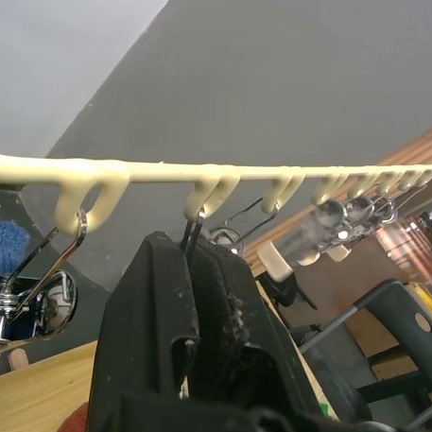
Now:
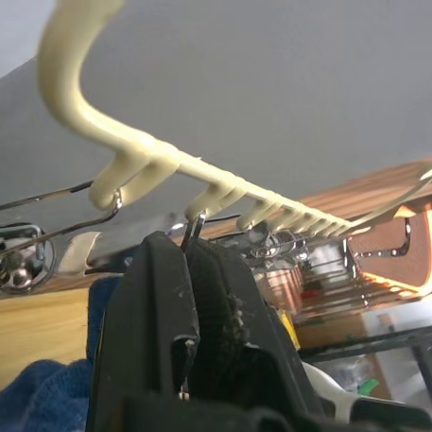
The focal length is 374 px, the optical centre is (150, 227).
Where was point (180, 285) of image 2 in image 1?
on the gripper
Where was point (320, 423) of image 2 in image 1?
on the gripper
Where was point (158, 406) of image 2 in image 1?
on the gripper
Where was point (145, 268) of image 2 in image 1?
on the gripper
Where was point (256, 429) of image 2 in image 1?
on the gripper
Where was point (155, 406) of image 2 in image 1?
on the gripper
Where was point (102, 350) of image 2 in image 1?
on the gripper
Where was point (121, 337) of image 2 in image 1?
on the gripper
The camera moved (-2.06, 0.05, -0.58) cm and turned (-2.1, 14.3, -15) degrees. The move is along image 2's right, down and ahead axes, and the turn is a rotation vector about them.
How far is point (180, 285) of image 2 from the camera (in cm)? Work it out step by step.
Same point in image 1: it moves with the camera, so can't triangulate
Depth by eye ≈ 7.0 cm
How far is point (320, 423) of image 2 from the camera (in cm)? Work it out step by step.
Same point in image 1: it moves with the camera, so can't triangulate
Depth by eye ≈ 5.2 cm
